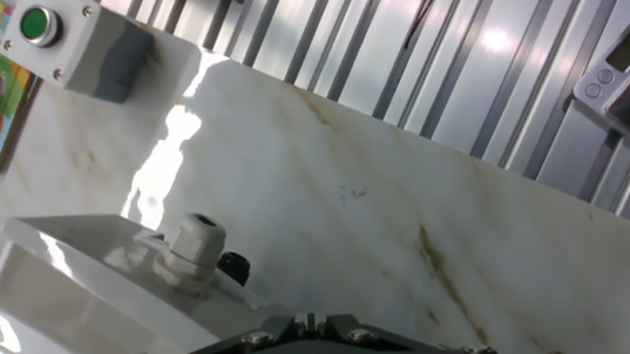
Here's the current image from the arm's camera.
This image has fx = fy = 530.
Question: In the actual world, the spot at (x=467, y=99) is how far from the spot at (x=439, y=199) (m)? Answer in JSON.
Answer: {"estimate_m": 0.079}

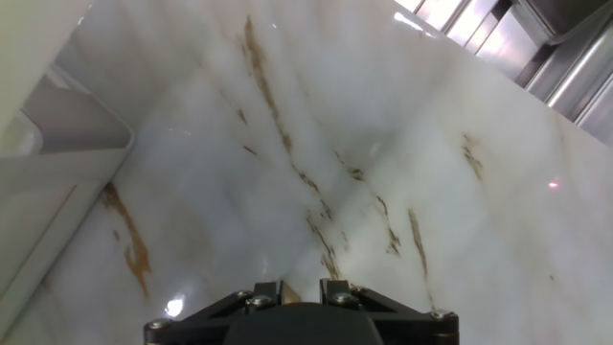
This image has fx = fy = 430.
Question: In the actual world, the spot at (x=448, y=85) is how far from the spot at (x=193, y=111) (m)? Answer in JSON.
Answer: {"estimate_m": 0.176}

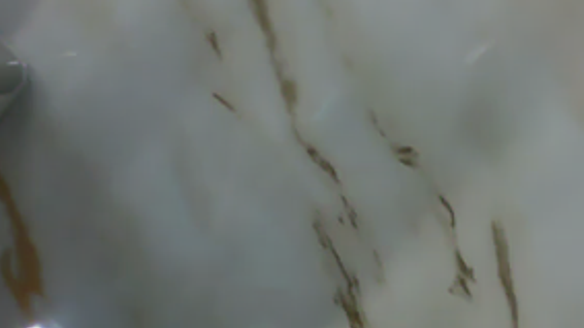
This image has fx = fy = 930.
Question: In the actual world, the spot at (x=541, y=3) is how far from the spot at (x=258, y=260) (m)? Answer in JSON.
Answer: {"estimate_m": 0.153}

